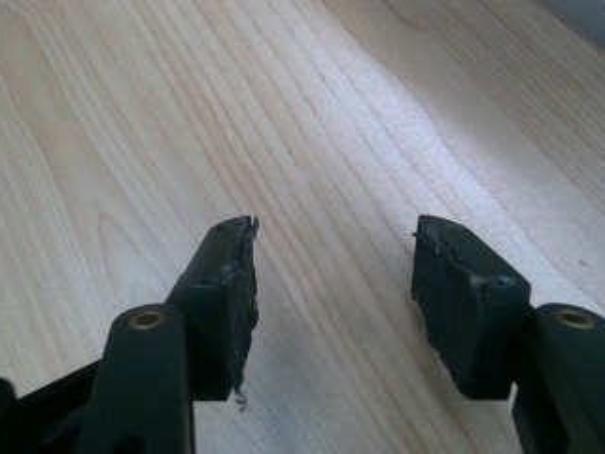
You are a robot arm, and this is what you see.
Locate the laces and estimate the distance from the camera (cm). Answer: I can't see the laces here.
Compute the depth of the table near column 93, row 142 in camera coordinates. Answer: 16.0 centimetres
Find the depth of point column 174, row 354. Answer: 6.0 centimetres
